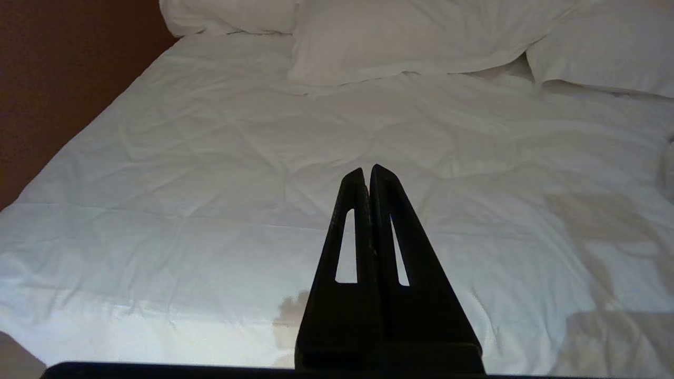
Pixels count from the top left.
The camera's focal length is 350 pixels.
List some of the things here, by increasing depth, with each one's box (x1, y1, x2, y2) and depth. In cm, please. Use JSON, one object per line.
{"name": "white pillow", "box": [527, 0, 674, 97], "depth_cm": 76.7}
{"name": "white pillow", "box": [289, 0, 582, 85], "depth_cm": 89.1}

